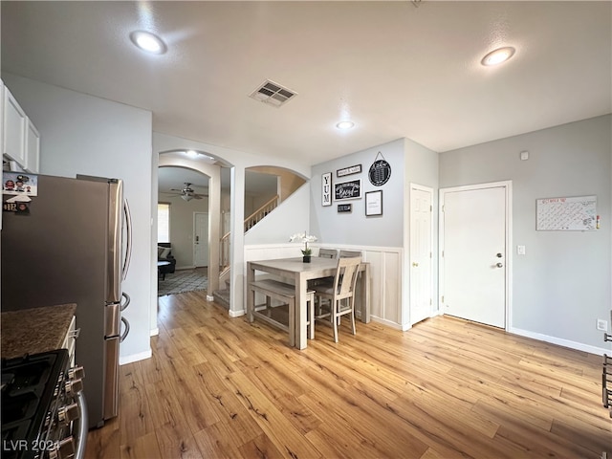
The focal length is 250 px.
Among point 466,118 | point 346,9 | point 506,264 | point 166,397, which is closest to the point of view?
point 346,9

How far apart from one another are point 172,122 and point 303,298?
2.52 m

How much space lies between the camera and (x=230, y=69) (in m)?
1.95

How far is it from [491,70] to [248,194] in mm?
8579

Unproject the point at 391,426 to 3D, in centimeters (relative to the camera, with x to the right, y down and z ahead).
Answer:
(59, 135, 175)

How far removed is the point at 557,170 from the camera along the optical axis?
296cm

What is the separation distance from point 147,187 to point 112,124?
647 millimetres

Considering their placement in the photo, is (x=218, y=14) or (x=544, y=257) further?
(x=544, y=257)

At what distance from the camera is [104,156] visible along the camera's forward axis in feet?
7.85

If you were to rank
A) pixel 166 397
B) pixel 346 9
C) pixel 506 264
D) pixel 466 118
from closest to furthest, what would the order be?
pixel 346 9
pixel 166 397
pixel 466 118
pixel 506 264

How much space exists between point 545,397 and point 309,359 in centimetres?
200

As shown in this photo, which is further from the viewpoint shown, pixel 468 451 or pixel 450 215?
pixel 450 215

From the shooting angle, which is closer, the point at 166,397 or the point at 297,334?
the point at 166,397

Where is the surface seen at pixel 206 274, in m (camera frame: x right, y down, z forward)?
(-3.04, 1.38, 7.75)

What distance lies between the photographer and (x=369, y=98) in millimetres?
2361

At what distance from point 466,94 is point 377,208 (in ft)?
5.63

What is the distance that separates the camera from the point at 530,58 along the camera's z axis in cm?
181

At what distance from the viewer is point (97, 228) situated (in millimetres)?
1663

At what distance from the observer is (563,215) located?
2910mm

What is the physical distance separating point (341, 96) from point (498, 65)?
1.19 meters

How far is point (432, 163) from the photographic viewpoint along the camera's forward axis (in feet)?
12.8

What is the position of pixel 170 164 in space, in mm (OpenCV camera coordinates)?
(-2196, -1048, 4133)

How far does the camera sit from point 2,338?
1118mm
